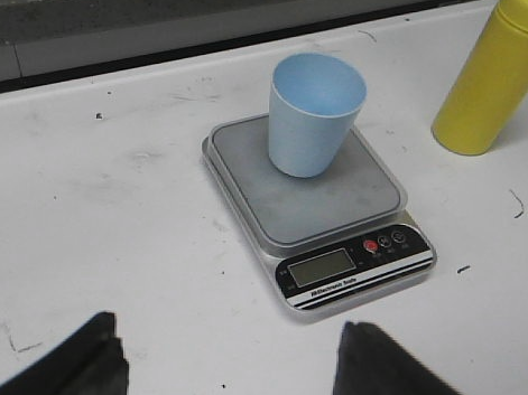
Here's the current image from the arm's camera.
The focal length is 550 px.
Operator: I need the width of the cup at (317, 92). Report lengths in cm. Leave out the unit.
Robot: 6.8
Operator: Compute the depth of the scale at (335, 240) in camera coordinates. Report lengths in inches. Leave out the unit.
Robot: 18.2
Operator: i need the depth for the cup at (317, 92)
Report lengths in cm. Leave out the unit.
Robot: 45.9
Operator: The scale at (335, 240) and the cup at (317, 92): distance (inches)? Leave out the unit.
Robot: 4.9
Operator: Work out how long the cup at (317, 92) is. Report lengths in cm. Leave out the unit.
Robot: 9.9
